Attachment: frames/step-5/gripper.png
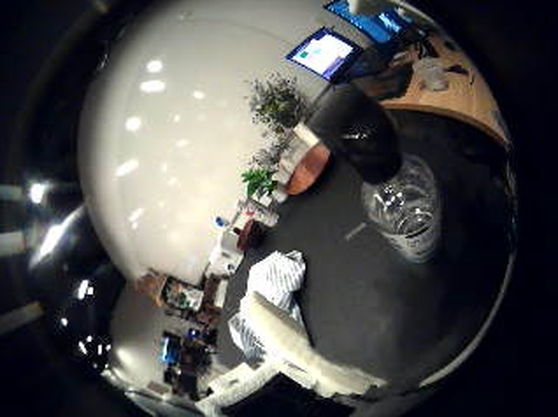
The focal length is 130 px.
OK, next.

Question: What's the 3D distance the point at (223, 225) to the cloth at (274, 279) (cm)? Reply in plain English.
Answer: Somewhere around 56.5 centimetres.

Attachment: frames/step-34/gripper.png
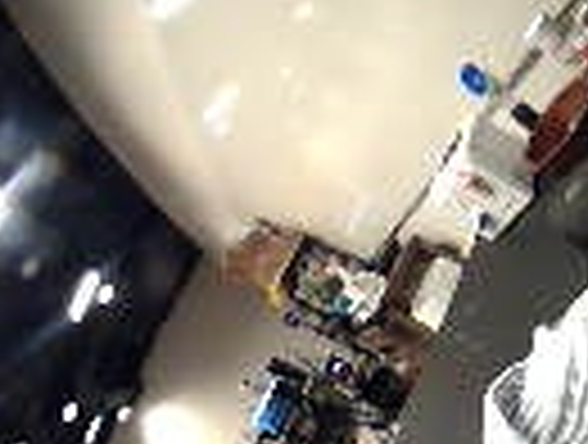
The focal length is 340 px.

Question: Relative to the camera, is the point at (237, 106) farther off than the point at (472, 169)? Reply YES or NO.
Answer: YES.

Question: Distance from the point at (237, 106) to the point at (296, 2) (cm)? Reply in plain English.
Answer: That's roughly 75.8 centimetres.

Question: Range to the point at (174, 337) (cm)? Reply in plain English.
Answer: Its depth is about 661.3 centimetres.

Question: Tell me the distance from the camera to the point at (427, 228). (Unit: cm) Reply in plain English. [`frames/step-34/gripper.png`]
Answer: Close to 161.7 centimetres.

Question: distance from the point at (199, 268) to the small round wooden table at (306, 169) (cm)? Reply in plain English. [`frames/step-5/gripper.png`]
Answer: Just about 177.3 centimetres.

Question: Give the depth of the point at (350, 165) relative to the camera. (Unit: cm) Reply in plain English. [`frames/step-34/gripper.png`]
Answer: Approximately 155.4 centimetres.

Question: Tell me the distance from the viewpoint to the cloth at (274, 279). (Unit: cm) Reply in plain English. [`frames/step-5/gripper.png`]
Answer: The camera is 31.0 centimetres from the cloth at (274, 279).

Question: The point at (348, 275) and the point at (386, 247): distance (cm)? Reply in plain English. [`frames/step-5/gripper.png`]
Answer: Around 8.7 centimetres.

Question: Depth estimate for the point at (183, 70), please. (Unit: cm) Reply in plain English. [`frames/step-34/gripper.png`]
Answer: The depth is 162.1 centimetres.

